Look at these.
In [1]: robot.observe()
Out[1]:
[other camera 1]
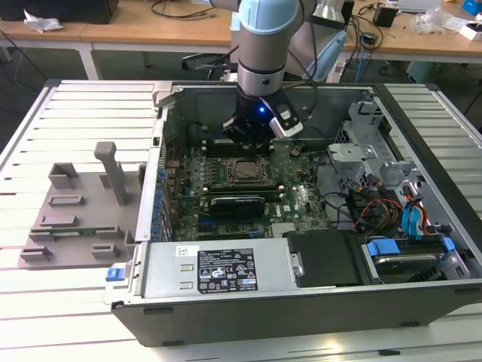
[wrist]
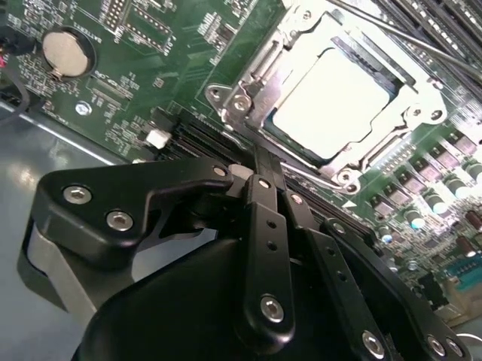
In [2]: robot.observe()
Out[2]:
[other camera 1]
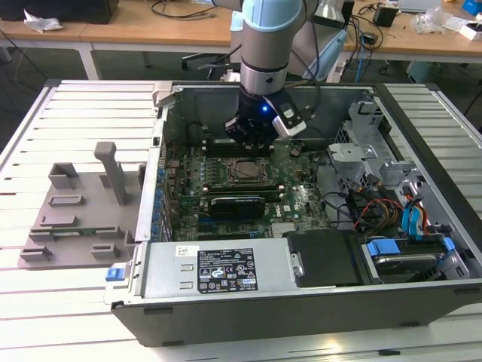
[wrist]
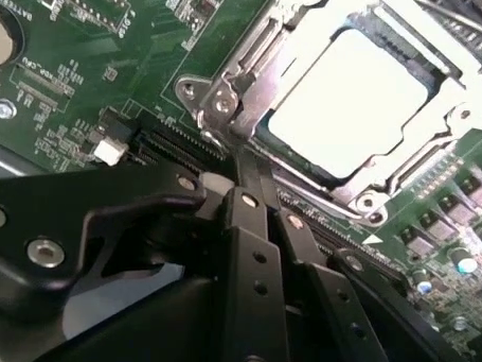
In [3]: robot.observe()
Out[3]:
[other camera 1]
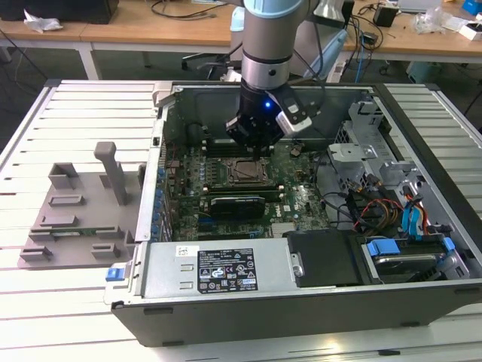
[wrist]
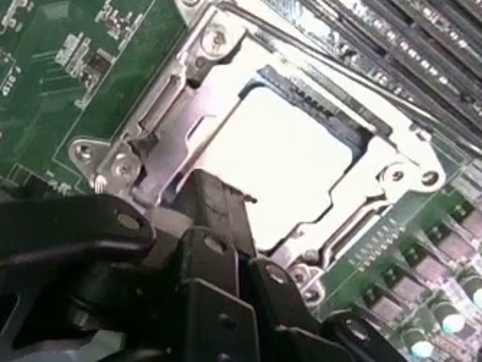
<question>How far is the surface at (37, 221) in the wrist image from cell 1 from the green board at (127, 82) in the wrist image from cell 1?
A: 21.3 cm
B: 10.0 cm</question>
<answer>B</answer>
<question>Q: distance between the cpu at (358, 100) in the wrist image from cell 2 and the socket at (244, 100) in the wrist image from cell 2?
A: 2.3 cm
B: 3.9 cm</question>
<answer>B</answer>
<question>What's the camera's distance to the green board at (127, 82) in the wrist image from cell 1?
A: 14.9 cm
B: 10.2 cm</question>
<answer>A</answer>
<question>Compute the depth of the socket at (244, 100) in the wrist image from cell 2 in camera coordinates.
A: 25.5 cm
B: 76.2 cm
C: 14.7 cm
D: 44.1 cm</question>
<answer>C</answer>
